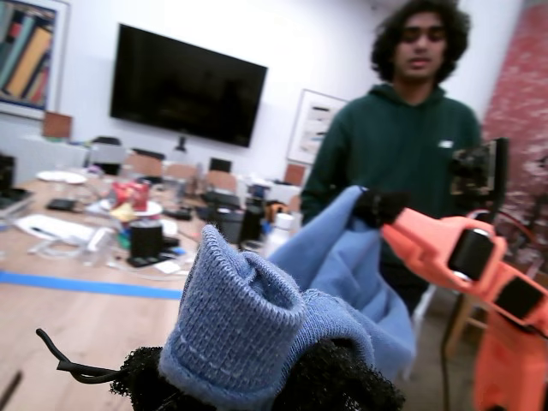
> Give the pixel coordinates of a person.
(394,145)
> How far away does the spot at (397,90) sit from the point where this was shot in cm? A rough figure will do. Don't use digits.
ninety-eight centimetres
